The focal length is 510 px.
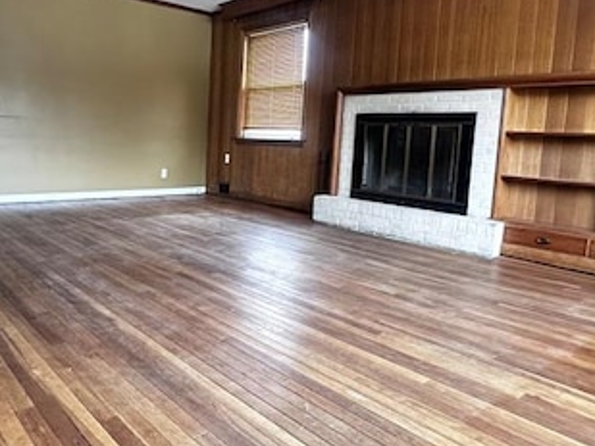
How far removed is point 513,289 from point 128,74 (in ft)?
16.4

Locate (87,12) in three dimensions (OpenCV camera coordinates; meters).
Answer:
(-2.52, -2.53, 5.58)

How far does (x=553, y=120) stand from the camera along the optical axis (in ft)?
13.9

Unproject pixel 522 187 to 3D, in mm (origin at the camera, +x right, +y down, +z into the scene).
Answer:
(1790, -317, 4424)

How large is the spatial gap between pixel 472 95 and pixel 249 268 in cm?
243

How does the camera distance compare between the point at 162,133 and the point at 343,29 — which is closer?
the point at 343,29

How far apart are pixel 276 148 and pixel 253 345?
4.30 meters

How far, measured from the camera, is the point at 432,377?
6.63 feet

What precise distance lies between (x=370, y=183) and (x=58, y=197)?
3.62 metres

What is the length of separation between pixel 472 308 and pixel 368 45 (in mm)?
3224

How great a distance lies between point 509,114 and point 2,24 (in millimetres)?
5021

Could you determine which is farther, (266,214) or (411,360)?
(266,214)

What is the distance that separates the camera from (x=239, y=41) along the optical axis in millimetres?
6528

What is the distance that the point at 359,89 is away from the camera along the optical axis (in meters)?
5.09

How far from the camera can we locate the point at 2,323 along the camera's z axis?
6.94 feet

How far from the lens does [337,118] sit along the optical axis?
526 cm

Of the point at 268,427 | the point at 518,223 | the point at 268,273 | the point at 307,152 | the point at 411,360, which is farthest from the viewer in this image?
the point at 307,152

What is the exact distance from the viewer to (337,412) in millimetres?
1717

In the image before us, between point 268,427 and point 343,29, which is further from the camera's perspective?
point 343,29

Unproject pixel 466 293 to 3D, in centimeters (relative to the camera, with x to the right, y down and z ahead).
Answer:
(96, 39, 318)

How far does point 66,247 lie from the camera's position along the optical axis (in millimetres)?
3518

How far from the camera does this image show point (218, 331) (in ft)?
7.44

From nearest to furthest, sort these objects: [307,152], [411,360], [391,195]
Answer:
[411,360], [391,195], [307,152]
